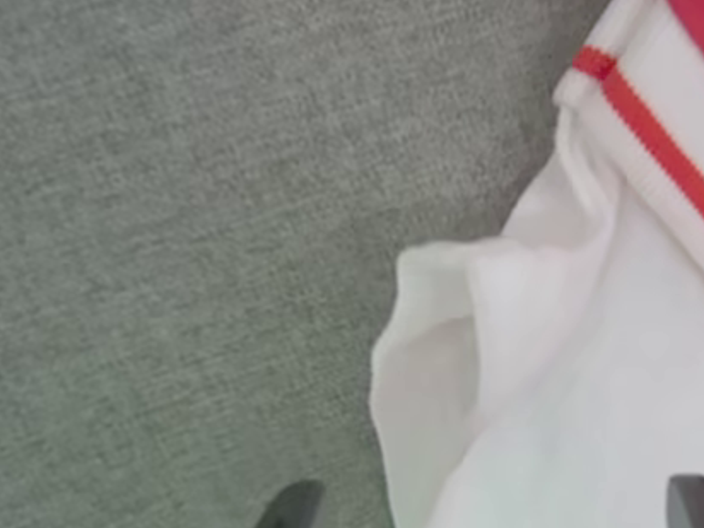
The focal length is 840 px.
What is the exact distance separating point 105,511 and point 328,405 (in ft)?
0.120

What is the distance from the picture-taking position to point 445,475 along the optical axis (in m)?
0.134

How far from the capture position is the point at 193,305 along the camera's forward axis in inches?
5.07

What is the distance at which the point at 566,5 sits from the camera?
127 millimetres

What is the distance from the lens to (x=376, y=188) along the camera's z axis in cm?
12.9

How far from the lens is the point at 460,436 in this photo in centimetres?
13.3

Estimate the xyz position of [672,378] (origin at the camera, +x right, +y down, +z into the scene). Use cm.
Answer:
(5.3, 1.9, 13.3)

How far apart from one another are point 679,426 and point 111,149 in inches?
3.83

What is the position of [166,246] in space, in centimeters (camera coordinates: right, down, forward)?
(-2.6, -0.2, 12.7)

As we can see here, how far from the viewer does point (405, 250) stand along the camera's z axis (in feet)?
0.427

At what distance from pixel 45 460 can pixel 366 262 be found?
0.181 ft

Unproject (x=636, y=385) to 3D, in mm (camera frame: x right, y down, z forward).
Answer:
(47, 20, 133)

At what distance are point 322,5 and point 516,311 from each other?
0.171ft

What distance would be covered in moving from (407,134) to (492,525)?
0.065 meters

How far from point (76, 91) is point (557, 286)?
73 mm

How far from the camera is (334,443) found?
0.134m

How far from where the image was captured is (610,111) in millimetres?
128

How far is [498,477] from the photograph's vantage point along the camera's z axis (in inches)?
5.30
